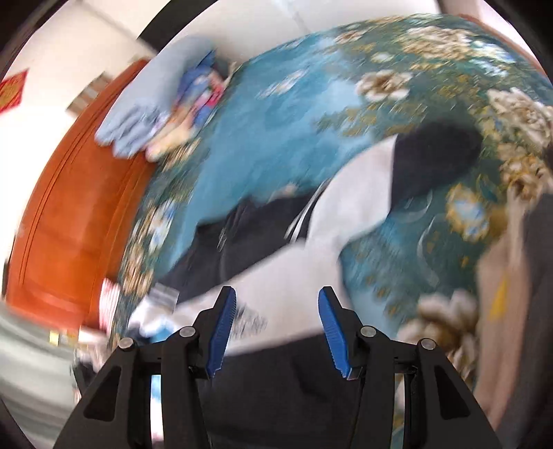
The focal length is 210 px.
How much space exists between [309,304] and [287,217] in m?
0.148

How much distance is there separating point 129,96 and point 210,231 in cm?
72.0

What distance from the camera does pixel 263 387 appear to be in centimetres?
26.1

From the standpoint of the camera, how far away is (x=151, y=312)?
486mm

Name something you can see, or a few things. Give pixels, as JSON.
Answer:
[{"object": "wooden headboard", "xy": [69, 214]}]

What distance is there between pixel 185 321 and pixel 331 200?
37.5cm

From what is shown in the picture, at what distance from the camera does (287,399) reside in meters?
0.233

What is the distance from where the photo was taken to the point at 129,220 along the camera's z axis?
0.894 m

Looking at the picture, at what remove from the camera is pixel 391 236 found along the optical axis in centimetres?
26.7

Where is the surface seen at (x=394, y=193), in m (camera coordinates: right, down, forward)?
(0.162, -0.062, 0.254)

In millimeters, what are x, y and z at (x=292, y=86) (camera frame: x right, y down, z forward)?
(55, -501, 572)

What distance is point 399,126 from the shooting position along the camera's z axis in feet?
1.028

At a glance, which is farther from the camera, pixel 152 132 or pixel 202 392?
pixel 152 132

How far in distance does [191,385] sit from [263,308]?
272 millimetres

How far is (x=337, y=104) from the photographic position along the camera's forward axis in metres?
0.427

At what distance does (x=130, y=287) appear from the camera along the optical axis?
2.230 ft

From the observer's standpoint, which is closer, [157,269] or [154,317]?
[154,317]
